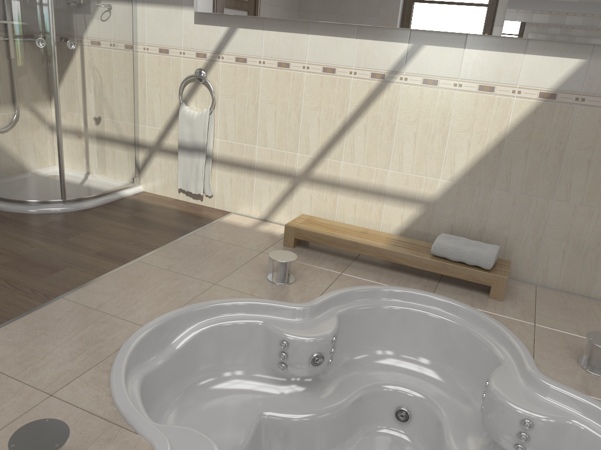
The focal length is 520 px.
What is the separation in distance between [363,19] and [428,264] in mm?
1394

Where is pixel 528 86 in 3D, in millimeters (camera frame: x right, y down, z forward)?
(1184, -721, 2702)

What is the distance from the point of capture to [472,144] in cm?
289

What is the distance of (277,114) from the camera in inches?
131

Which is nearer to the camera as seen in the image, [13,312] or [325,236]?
[13,312]

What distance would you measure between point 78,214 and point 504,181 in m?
2.62

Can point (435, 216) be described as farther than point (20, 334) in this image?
Yes

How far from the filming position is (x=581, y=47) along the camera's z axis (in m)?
2.56

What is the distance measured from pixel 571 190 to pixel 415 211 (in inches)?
33.1

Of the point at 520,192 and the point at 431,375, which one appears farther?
the point at 520,192

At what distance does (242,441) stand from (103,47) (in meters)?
2.57

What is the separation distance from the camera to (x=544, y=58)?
8.65 ft

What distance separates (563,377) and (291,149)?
79.1 inches

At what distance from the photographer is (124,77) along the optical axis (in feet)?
11.7

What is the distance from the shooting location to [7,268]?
258 cm

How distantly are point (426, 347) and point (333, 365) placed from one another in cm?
50

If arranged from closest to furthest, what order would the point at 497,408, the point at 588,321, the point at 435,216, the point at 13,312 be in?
1. the point at 497,408
2. the point at 13,312
3. the point at 588,321
4. the point at 435,216

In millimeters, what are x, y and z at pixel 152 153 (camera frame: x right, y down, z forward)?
(-1085, -529, 3826)

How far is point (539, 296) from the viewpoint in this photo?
2.83 m

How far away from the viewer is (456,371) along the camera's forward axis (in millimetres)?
2610

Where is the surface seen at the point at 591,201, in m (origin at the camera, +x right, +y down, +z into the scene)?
(1.53, -0.12, 2.73)

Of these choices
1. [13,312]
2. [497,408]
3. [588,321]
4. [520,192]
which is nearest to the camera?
[497,408]

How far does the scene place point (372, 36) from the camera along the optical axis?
295cm
